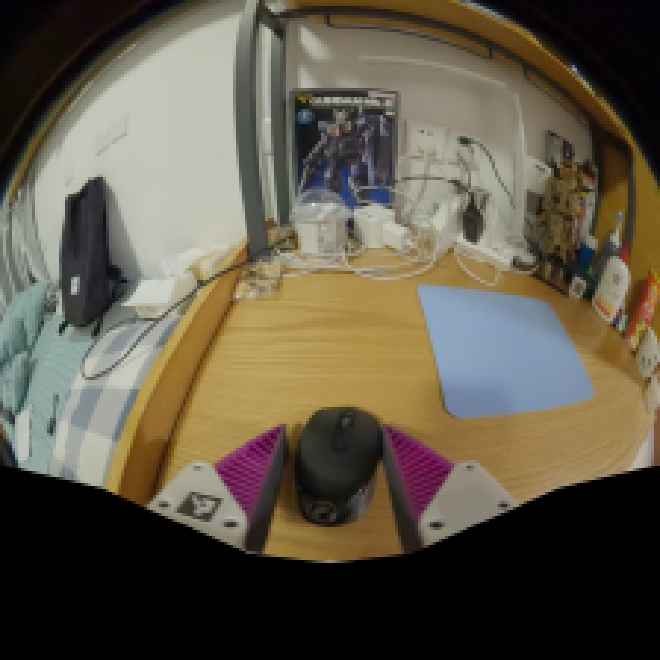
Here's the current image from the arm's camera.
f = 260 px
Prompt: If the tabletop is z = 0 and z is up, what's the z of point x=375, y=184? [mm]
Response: 104

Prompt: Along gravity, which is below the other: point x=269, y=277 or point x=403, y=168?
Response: point x=269, y=277

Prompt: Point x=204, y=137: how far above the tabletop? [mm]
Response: 245

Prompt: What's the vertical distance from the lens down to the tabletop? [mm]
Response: 208

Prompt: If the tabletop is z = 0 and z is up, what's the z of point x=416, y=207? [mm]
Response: 42

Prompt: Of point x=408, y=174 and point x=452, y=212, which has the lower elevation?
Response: point x=452, y=212

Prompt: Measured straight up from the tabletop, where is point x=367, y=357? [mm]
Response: 0

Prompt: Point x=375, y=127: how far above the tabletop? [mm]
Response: 221

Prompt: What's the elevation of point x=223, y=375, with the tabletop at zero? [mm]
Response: 0

